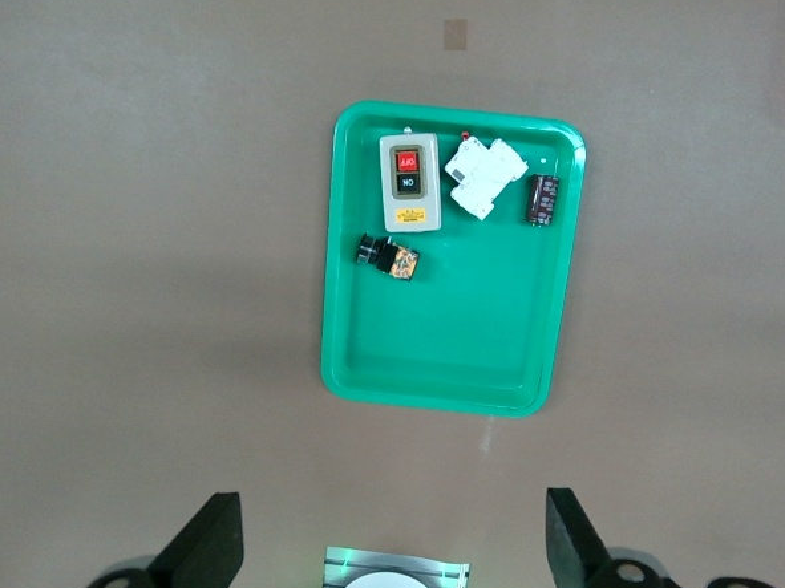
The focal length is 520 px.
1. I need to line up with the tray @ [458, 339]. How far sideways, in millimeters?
44 mm right
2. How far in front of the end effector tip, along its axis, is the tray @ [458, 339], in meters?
About 0.44 m
